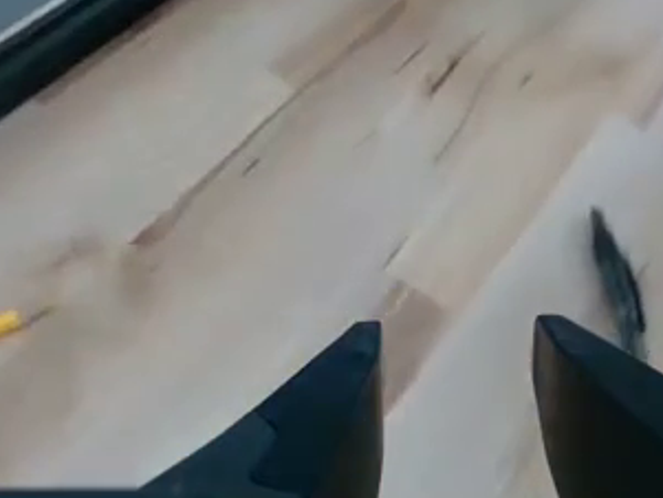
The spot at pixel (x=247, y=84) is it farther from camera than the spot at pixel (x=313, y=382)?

yes

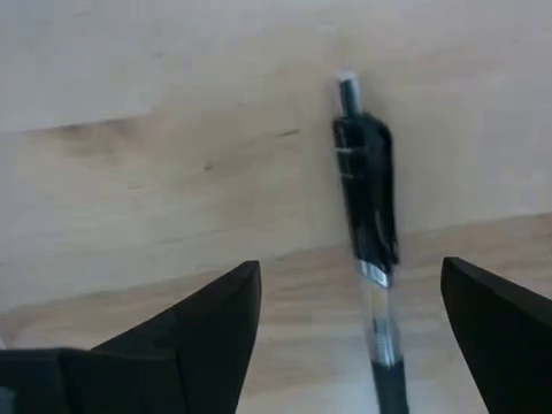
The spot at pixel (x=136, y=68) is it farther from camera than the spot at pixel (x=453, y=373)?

no

